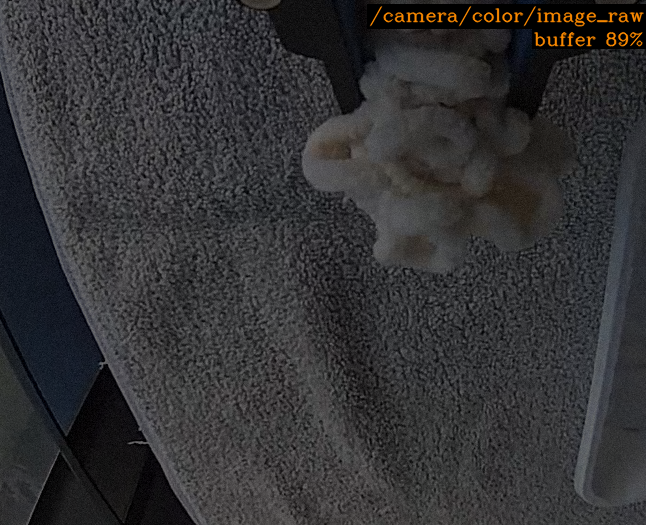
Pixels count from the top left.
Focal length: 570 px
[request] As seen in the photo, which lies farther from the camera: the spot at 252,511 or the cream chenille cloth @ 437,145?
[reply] spot at 252,511
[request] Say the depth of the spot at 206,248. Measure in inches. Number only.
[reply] 8.0
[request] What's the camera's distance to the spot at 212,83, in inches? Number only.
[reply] 6.7
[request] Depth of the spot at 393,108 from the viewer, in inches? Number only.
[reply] 3.8
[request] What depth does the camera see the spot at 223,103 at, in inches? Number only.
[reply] 6.8
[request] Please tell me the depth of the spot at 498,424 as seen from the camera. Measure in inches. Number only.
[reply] 9.3
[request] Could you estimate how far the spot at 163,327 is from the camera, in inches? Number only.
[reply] 8.9
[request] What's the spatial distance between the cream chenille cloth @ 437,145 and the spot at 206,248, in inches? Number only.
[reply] 4.9
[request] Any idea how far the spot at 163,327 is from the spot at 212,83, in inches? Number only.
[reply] 4.1
